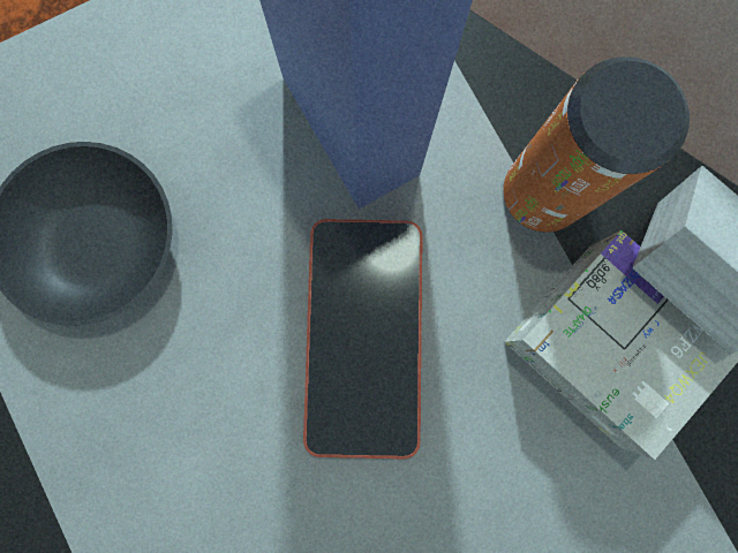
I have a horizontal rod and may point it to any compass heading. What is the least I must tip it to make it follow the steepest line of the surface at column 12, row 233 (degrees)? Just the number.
51
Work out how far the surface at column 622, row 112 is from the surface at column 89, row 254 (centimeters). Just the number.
31.4
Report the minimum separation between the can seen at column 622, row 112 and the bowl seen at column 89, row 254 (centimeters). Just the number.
20.4
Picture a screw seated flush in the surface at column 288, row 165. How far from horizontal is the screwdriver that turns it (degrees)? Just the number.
90
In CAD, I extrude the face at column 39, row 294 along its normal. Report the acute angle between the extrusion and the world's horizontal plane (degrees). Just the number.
40
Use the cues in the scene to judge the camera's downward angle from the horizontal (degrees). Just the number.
83
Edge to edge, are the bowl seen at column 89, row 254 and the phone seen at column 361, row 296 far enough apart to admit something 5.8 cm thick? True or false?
True.
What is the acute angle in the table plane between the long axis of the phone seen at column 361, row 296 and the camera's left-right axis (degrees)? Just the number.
89
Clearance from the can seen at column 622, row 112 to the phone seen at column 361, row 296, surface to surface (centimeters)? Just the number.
5.7
